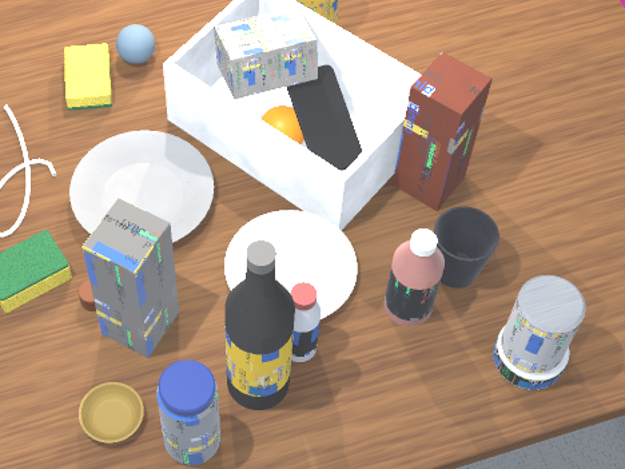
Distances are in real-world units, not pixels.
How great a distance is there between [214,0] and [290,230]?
1.418ft

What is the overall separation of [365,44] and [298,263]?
308 millimetres

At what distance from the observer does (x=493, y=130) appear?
63.94 inches

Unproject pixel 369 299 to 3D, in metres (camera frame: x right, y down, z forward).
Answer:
(0.071, 0.083, 1.470)

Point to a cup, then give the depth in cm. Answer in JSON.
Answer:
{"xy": [466, 242], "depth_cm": 149.2}

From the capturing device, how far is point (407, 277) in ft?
4.46

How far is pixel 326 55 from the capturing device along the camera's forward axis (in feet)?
5.25

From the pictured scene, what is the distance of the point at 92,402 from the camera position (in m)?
1.36

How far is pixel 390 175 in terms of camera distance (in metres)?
1.57

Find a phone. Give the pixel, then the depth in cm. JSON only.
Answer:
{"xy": [325, 119], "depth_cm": 154.3}

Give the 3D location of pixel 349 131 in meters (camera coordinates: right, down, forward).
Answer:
(0.049, -0.138, 1.547)

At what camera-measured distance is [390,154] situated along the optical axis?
1512mm

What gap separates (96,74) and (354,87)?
0.36 metres

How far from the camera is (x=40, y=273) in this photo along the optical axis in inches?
55.99

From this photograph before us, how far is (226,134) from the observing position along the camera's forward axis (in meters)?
1.53

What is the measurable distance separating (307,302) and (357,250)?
215 millimetres

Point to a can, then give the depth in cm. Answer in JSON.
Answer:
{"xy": [542, 324], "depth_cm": 129.9}
